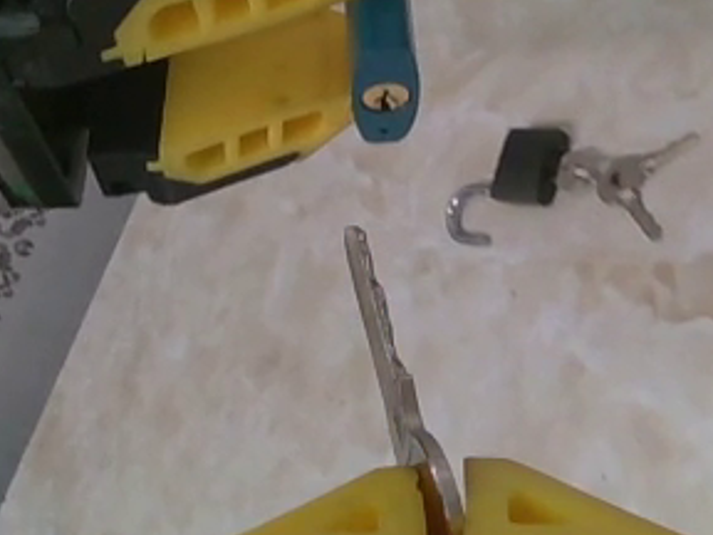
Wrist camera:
Distance of the small black padlock near (531, 167) relative to pixel (511, 335)?
A) 6.7 centimeters
B) 3.9 centimeters
Answer:
A
what is distance of the small black padlock near (531, 167) to the camera
A) 38.7 centimeters
B) 26.3 centimeters
C) 56.9 centimeters
Answer:
A
Pixel (550, 499) and pixel (511, 335): how much farther off is the second one?
A) 15.6 centimeters
B) 8.1 centimeters
C) 29.9 centimeters
Answer:
C
